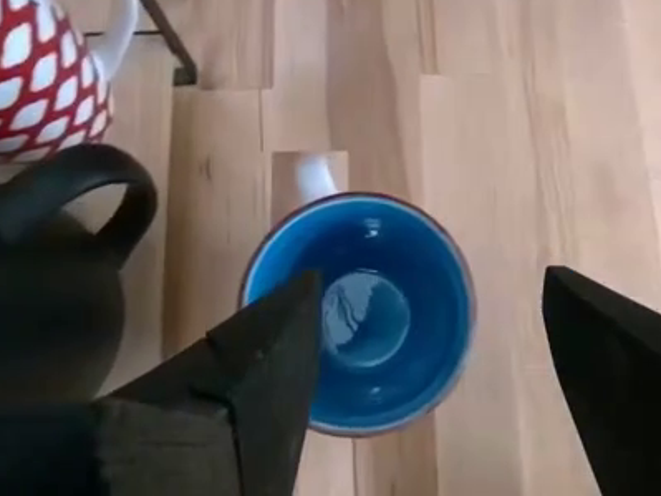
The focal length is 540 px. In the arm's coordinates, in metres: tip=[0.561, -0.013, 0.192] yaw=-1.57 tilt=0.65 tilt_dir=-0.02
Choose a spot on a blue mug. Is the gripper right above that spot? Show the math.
Blue mug: pixel (361, 312)
Spot straight below the gripper: (405, 333)
Offset right in the image: about -0.023 m
Offset up in the image: about 0.011 m
Image right, in the arm's axes = (cos(yaw), sin(yaw)) = (cos(-1.57), sin(-1.57)) = (0.001, -1.000)
Image up, in the arm's axes = (-sin(yaw), cos(yaw)) = (1.000, 0.001)
Move = offset right * image right + offset up * image up = -0.023 * (0.001, -1.000) + 0.011 * (1.000, 0.001) = (0.011, 0.023) m
New position = tip + move = (0.561, -0.013) + (0.011, 0.023) = (0.572, 0.010) m
Length of the move = sqrt(0.011^2 + 0.023^2) = 0.025 m
Lined up (within 0.02 m)? 0.025 >= 0.02, so no
